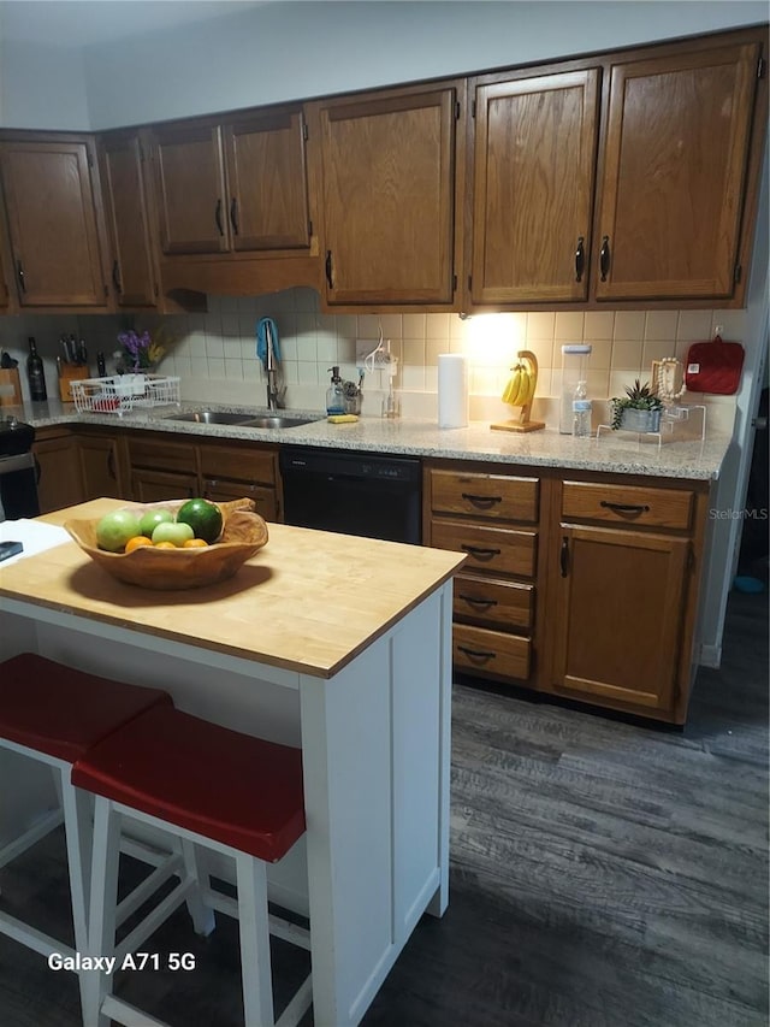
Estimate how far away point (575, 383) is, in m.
2.838
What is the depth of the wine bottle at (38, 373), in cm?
390.0
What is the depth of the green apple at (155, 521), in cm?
143.0
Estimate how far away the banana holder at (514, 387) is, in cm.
286.5
